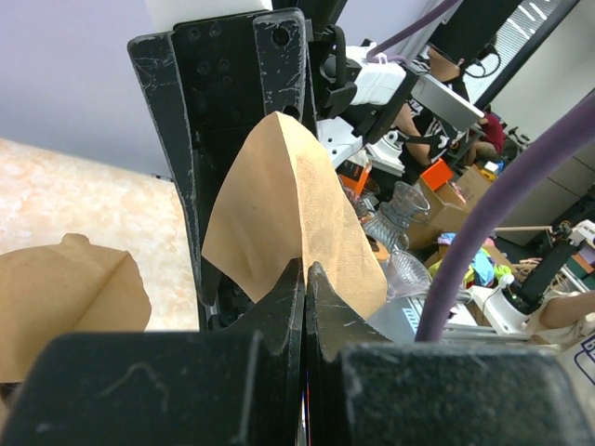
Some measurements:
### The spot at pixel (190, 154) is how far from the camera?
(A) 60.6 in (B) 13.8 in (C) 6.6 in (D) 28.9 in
C

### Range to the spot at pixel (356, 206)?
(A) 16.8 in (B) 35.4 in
B

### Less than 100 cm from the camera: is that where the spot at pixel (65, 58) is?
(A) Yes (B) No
A

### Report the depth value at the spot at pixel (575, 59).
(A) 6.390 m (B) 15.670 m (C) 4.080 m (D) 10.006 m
C

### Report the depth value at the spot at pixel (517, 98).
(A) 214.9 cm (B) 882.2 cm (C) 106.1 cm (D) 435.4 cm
D

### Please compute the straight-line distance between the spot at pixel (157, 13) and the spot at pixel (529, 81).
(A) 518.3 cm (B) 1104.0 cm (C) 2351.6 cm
A

